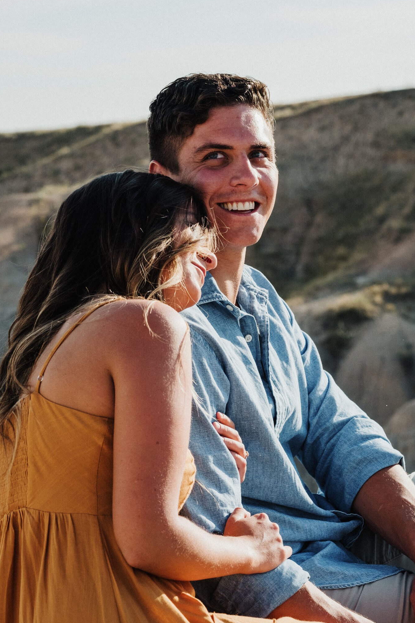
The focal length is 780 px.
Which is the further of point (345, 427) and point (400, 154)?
point (400, 154)

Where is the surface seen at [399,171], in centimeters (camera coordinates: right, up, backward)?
(658, 479, -2647)

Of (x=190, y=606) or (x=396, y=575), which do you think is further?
(x=396, y=575)

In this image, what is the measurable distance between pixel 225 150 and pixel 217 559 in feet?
5.13

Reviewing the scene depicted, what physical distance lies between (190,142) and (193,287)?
884 mm

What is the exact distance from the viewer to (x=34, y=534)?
179 centimetres

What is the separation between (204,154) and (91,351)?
1.33 metres

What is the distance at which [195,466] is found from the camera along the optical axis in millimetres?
2170

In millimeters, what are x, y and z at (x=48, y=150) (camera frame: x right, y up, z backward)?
(-7580, 7649, -36854)

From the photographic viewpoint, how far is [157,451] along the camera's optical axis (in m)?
1.70

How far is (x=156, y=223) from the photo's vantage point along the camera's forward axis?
2109mm

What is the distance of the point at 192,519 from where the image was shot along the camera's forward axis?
212 centimetres

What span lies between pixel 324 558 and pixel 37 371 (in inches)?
47.3

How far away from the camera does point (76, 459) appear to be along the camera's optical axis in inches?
69.5

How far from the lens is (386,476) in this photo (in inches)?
108

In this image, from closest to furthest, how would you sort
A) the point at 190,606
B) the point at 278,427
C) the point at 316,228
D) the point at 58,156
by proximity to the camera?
1. the point at 190,606
2. the point at 278,427
3. the point at 316,228
4. the point at 58,156

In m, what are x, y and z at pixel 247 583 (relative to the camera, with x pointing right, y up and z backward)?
(0.11, -0.74, -2.12)

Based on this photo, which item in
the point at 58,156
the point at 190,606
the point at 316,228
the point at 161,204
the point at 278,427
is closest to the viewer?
the point at 190,606

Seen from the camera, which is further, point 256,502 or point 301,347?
point 301,347

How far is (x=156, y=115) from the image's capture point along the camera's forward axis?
3.01m

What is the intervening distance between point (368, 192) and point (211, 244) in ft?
80.7

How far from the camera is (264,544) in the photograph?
2119 millimetres

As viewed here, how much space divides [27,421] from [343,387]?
13.8m
